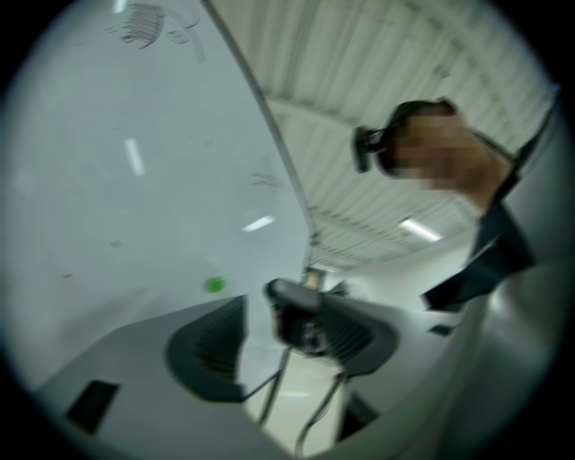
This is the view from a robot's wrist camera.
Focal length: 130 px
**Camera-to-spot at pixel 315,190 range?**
7.2 feet

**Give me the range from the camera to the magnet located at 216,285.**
0.8 feet

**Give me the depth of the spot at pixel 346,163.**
5.3 feet

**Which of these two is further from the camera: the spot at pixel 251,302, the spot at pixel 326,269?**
the spot at pixel 326,269

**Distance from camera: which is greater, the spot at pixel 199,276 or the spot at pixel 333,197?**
the spot at pixel 333,197

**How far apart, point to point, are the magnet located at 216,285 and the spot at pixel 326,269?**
15.6 feet

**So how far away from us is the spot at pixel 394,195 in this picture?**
5.9 feet

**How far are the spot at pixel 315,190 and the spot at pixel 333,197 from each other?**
1.1 feet

